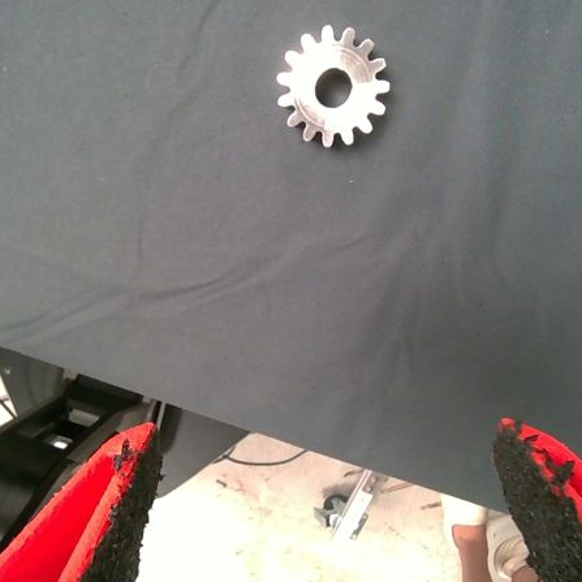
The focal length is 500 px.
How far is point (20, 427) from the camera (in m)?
0.684
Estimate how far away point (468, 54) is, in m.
0.237
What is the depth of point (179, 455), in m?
1.046
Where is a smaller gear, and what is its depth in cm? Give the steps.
Position in the image: (324, 55)
Edges: (333, 29), (333, 142)
Apparent span = 142 - 29 = 113 px
Actual span ≈ 5.1 cm
Depth = focal length * actual span / apparent span = 500 * 5.1 / 113 = 22.6 cm
